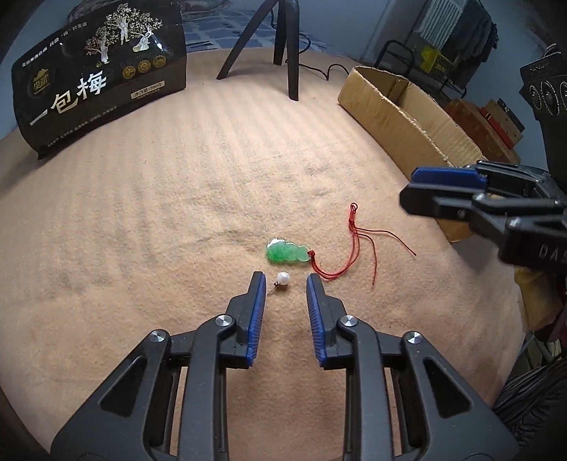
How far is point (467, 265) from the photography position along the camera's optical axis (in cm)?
19.4

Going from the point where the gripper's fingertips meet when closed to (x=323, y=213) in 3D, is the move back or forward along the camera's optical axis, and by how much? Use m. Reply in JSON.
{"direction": "forward", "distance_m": 0.048}

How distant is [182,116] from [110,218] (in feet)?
0.45

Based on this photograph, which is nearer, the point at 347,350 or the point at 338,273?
the point at 347,350

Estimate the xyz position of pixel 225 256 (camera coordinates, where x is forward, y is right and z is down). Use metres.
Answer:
(0.145, -0.040, 0.022)

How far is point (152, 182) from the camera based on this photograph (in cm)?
15.8

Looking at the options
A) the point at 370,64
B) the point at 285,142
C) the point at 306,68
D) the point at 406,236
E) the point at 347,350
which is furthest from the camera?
the point at 370,64

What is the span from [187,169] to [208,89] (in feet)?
0.50

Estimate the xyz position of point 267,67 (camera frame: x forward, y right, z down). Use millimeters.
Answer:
(311, -29, -274)

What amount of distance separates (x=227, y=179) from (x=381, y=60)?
2400 mm

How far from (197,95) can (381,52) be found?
192.9cm

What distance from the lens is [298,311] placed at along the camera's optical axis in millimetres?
137

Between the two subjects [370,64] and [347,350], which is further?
[370,64]

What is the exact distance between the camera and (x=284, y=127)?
0.739 feet

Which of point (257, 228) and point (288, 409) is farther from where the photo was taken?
point (257, 228)

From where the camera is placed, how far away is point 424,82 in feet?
6.12

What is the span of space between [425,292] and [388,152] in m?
0.17

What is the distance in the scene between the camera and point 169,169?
0.17 meters

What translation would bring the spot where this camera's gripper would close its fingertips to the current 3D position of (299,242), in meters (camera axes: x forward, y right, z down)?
(0.031, 0.012, -0.022)

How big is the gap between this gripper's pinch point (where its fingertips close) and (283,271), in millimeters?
18

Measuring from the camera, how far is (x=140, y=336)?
10.4 centimetres

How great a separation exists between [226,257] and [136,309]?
0.243ft

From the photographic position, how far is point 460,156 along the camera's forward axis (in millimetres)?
267

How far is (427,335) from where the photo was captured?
144mm

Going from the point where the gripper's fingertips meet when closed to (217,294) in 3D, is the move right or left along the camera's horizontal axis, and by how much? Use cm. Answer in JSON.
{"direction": "left", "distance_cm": 4.3}

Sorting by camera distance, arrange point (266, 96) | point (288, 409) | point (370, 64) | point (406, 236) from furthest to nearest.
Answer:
point (370, 64) → point (266, 96) → point (406, 236) → point (288, 409)

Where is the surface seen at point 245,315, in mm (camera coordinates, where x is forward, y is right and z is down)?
(81, -15, 36)
